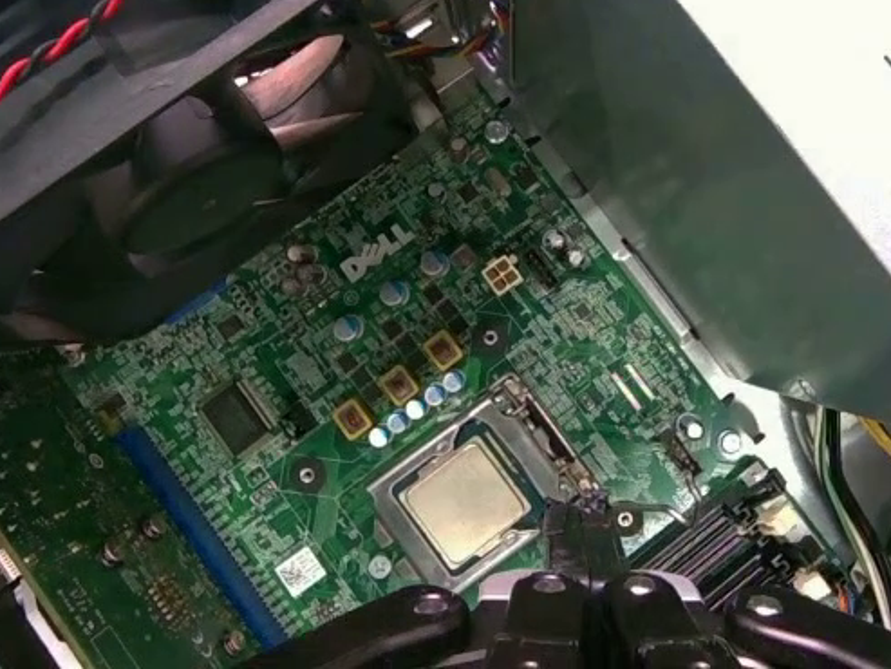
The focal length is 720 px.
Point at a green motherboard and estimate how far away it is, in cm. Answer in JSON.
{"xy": [369, 407], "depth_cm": 23.7}
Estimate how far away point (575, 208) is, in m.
0.25
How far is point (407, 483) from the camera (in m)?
0.23
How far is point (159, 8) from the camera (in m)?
0.11
